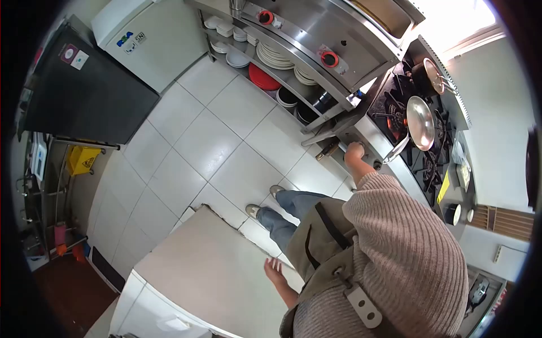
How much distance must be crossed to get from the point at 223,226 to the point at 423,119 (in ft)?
4.468

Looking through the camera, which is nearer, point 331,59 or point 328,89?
point 331,59

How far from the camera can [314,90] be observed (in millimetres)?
863

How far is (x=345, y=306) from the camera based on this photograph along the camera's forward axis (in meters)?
0.150

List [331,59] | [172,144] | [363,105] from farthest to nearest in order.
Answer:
[172,144] > [363,105] > [331,59]

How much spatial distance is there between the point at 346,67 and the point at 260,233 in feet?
4.494

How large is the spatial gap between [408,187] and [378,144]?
0.792 ft

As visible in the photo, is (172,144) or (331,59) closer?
(331,59)

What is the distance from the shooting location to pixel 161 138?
1109 millimetres

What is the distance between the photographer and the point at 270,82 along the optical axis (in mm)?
992

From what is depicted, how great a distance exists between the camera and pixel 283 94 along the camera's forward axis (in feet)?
3.314

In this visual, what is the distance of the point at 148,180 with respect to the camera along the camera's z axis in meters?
1.126

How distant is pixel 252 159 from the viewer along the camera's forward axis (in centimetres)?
124.1

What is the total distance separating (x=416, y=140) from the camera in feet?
1.654

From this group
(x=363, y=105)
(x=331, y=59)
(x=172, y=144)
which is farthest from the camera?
(x=172, y=144)

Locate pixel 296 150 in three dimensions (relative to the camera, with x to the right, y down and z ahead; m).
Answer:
(0.157, -0.127, 1.286)

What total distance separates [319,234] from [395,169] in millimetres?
379

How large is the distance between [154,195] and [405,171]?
161.4 centimetres

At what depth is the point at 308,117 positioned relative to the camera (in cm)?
101.0

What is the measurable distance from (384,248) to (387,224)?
3.1 centimetres

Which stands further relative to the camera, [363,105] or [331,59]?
[363,105]

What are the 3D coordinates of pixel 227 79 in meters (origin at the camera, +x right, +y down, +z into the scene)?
(-0.358, -0.662, 1.140)

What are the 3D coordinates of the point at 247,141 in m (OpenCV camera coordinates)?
(-0.199, -0.184, 1.223)
